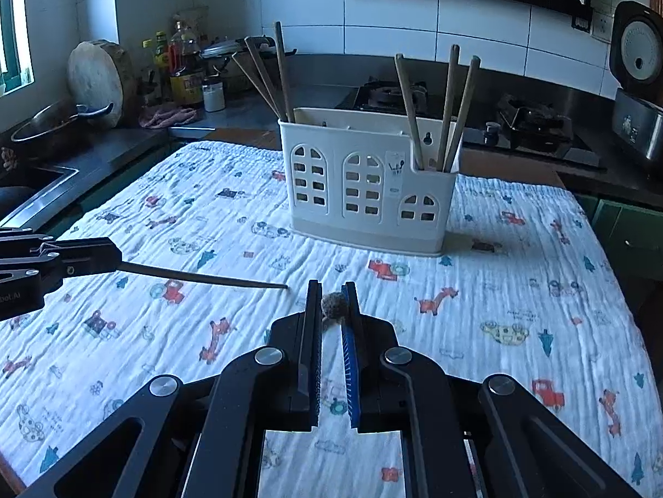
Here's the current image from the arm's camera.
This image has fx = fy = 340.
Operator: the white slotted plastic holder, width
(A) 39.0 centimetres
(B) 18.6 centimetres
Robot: B
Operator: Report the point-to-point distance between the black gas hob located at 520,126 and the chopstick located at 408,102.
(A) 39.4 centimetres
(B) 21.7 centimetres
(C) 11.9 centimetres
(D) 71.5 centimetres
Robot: D
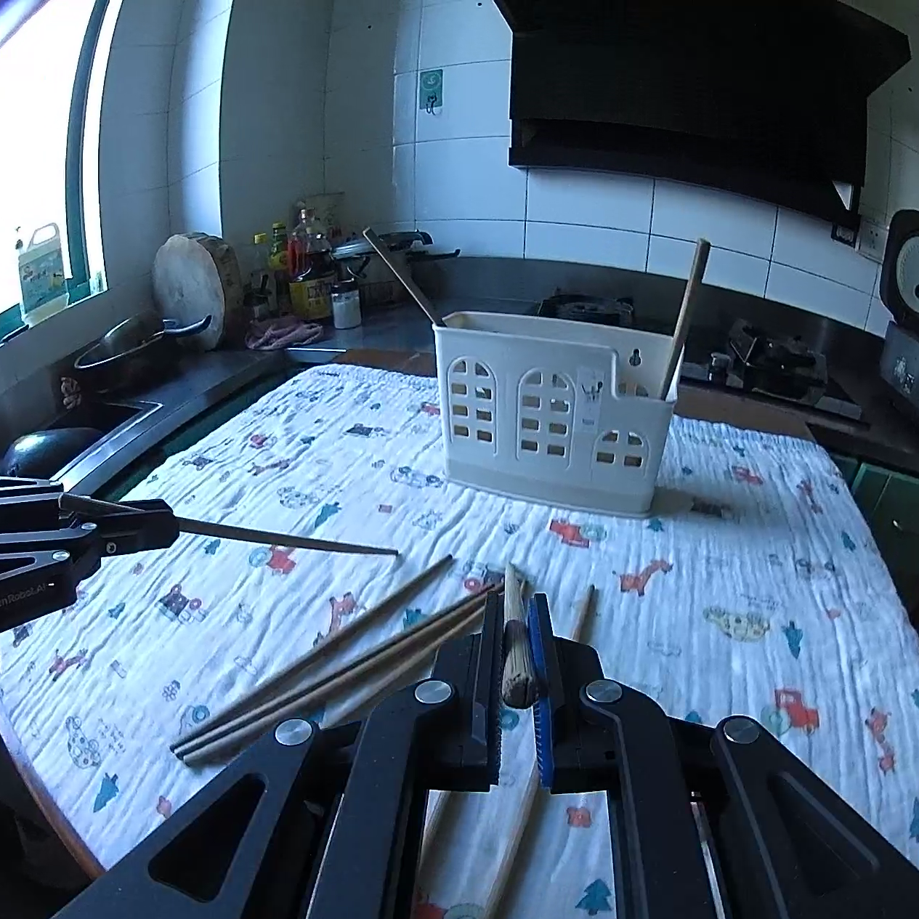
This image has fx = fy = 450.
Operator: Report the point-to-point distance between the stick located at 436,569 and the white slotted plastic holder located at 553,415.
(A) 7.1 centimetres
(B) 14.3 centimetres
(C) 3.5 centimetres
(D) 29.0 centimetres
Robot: B
